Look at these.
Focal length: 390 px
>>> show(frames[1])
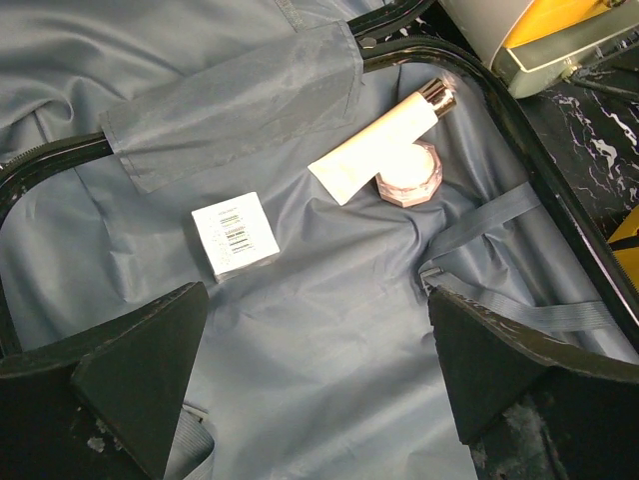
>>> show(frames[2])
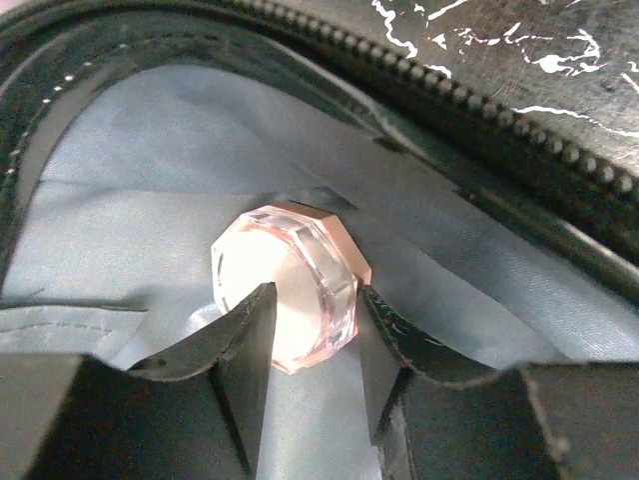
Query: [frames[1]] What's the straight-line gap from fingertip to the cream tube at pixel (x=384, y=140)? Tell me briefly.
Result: approx 25.0 centimetres
